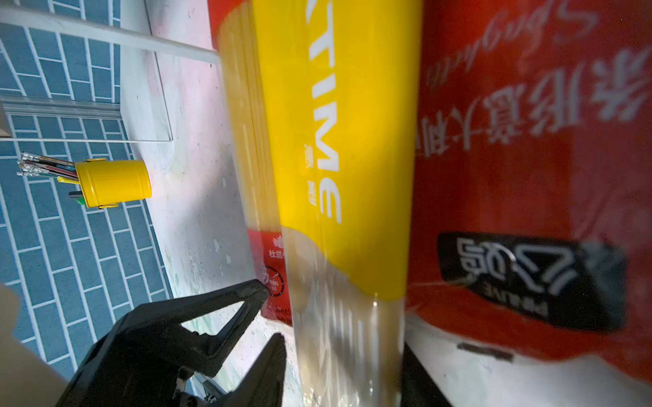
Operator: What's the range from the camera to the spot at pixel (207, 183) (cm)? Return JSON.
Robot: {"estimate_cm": 29.0}
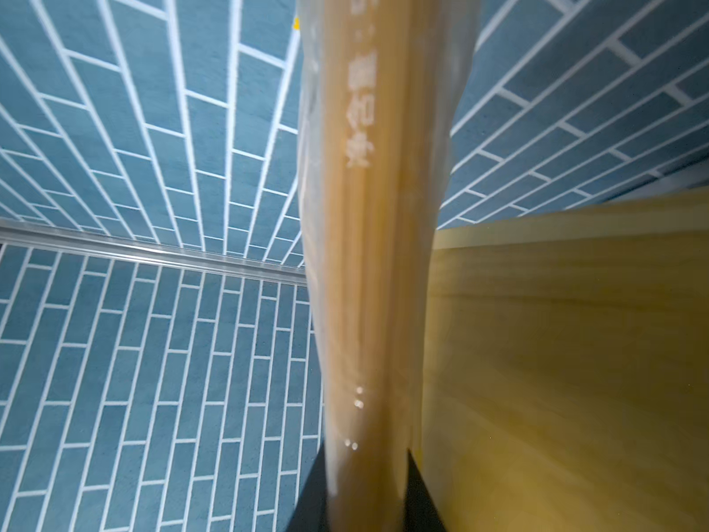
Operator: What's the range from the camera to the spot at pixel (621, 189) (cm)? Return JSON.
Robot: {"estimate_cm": 40.1}
